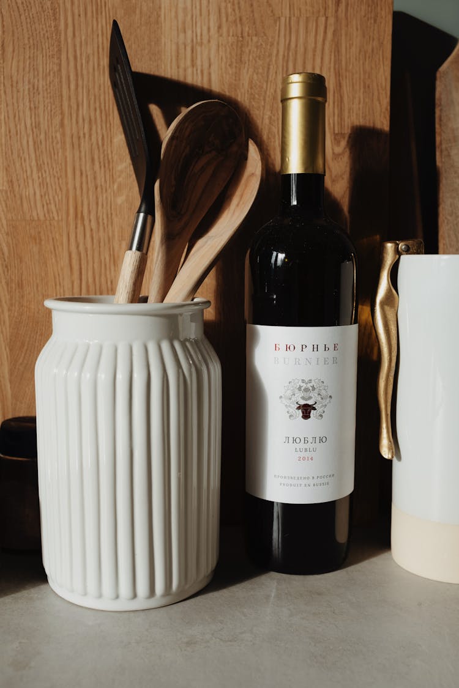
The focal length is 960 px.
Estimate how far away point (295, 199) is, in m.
0.616
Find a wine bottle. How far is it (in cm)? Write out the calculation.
Pixel: (300, 358)
Opposite edges: (297, 571), (304, 72)
Size in pixels = √((304 − 297)² + (571 − 72)²) = 499 px
Actual size ≈ 31.6 cm
Distance = focal length × actual size / size in pixels = 960 × 31.6 / 499 = 60.8 cm
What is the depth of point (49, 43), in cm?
65.8
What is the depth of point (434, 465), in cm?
61.3
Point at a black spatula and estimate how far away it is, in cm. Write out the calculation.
Pixel: (139, 169)
Opposite edges: (117, 22), (138, 298)
Size in pixels = √((138 − 117)² + (298 − 22)²) = 277 px
Actual size ≈ 17.9 cm
Distance = focal length × actual size / size in pixels = 960 × 17.9 / 277 = 62.0 cm
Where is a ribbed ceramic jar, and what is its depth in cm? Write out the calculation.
Pixel: (128, 451)
Opposite edges: (126, 304), (131, 607)
Size in pixels = √((131 − 126)² + (607 − 304)²) = 303 px
Actual size ≈ 18.0 cm
Distance = focal length × actual size / size in pixels = 960 × 18.0 / 303 = 57.0 cm
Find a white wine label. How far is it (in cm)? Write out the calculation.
Pixel: (300, 413)
Opposite edges: (298, 504), (302, 328)
Size in pixels = √((302 − 298)² + (504 − 328)²) = 176 px
Actual size ≈ 11.1 cm
Distance = focal length × actual size / size in pixels = 960 × 11.1 / 176 = 60.5 cm
